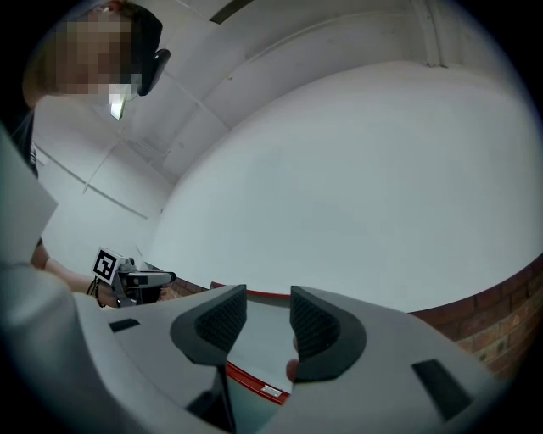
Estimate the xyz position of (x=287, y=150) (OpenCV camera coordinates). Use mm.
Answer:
(65, -280, 485)

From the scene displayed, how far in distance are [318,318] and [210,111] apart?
1908 mm

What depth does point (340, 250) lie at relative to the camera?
0.229m

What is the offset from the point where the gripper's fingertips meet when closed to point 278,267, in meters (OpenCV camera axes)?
(0.025, 0.060, 0.180)

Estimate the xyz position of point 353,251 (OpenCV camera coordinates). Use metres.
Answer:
(0.155, 0.061, 0.215)

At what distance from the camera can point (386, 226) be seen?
19.5cm

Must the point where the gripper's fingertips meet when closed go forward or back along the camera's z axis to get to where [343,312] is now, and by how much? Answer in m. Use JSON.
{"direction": "back", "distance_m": 0.052}

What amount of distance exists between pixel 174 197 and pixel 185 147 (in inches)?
32.42

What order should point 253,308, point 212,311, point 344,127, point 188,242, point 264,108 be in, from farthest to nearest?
point 264,108 > point 188,242 > point 344,127 > point 253,308 > point 212,311

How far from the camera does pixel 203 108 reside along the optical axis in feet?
3.727

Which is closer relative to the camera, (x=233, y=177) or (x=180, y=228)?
(x=233, y=177)

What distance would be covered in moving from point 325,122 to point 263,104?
1.146 m

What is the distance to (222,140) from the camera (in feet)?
4.493

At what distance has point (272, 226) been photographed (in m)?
0.350

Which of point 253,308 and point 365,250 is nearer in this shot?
point 365,250

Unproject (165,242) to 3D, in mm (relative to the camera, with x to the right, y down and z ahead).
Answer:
(-954, 216, 953)

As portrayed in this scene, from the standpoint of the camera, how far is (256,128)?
0.859 meters

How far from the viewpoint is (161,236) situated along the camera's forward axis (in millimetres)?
1151

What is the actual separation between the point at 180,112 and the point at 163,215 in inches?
58.65

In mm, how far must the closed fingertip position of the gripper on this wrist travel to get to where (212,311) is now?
52

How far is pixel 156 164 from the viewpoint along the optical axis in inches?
74.73

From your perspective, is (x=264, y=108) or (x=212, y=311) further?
(x=264, y=108)

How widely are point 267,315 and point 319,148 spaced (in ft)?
1.640

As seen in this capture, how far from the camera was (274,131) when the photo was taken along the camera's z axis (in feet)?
2.123

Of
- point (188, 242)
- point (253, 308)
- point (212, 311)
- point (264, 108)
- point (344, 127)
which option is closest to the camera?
point (212, 311)

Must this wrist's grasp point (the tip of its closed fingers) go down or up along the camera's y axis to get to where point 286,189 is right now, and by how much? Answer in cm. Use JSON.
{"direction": "up", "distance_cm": 14.4}

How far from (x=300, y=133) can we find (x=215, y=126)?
57.31 inches
